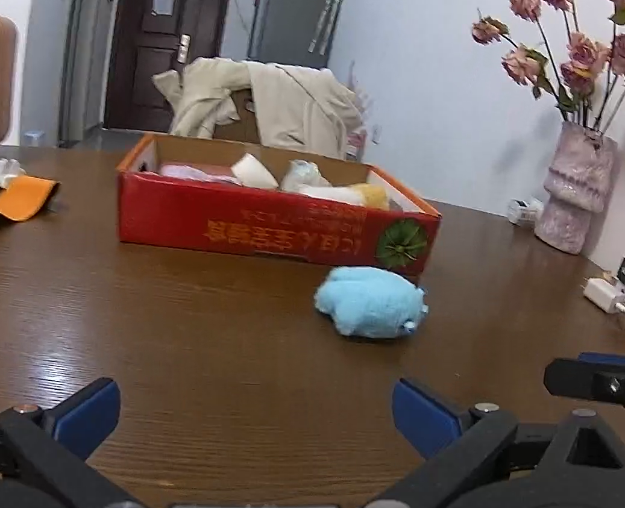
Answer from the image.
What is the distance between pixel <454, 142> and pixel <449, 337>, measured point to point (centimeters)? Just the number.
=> 114.1
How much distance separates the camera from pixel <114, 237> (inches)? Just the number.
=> 16.2
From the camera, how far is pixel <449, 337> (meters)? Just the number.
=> 0.380
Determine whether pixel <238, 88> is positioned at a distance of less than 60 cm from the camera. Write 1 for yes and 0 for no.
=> 0
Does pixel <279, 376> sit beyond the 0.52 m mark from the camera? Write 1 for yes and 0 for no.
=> 0
